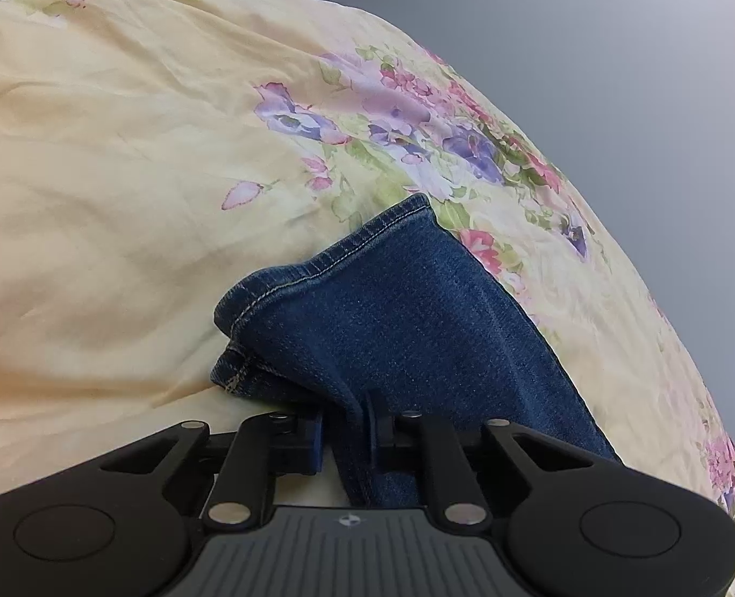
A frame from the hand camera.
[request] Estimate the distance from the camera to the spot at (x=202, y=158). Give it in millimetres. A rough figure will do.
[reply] The estimated depth of the spot at (x=202, y=158) from the camera is 176 mm.
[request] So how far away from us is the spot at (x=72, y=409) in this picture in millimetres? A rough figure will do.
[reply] Relative to the camera, the spot at (x=72, y=409) sits at a depth of 90 mm.
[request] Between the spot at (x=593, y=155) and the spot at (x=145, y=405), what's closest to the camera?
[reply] In this photo, of the spot at (x=593, y=155) and the spot at (x=145, y=405), the one closer to the camera is the spot at (x=145, y=405).
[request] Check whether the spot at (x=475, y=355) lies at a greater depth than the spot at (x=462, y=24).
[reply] No.
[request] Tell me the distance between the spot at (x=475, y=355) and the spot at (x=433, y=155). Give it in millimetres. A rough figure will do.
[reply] The actual distance between the spot at (x=475, y=355) and the spot at (x=433, y=155) is close to 224 mm.
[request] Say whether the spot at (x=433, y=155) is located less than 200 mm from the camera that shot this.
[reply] No.
